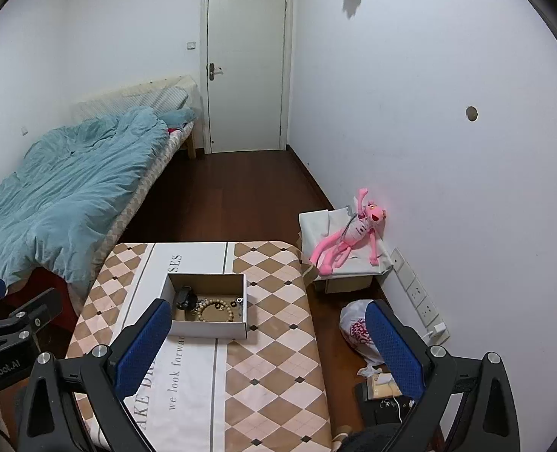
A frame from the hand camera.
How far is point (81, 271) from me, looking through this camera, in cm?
46.2cm
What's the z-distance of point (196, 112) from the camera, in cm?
205.6cm
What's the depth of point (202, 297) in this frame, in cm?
50.1cm
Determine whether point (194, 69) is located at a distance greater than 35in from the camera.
Yes
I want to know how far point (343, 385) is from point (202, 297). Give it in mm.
639mm
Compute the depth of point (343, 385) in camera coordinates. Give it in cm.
70.1cm
